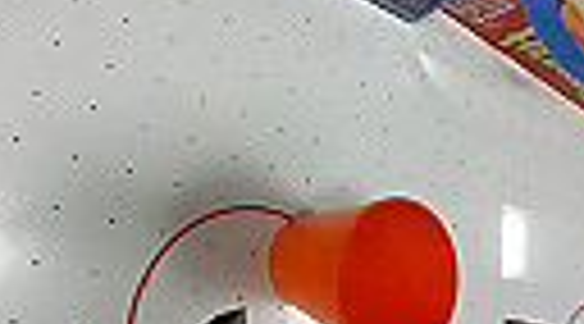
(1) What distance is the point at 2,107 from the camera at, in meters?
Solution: 0.19 m.
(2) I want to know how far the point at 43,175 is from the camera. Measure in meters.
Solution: 0.20 m.
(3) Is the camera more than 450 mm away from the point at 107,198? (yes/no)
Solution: No.
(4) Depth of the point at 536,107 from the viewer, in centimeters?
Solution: 38 cm.
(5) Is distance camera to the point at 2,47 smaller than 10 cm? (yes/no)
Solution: No.
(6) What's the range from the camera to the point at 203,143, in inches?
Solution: 9 in.
